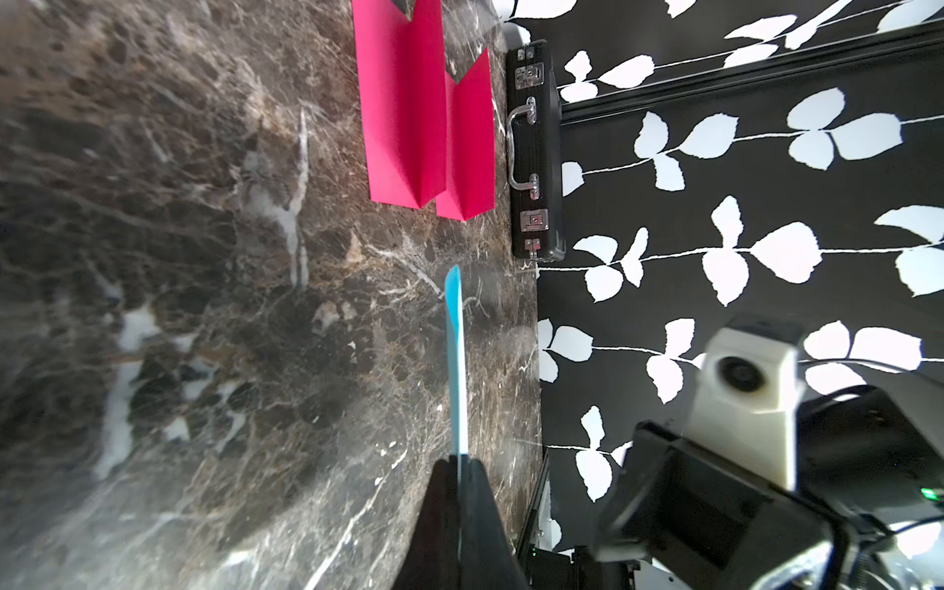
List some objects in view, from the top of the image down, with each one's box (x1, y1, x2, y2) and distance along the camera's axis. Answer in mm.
1. pink folded paper: [352, 0, 495, 220]; 204 mm
2. black briefcase: [505, 40, 566, 262]; 481 mm

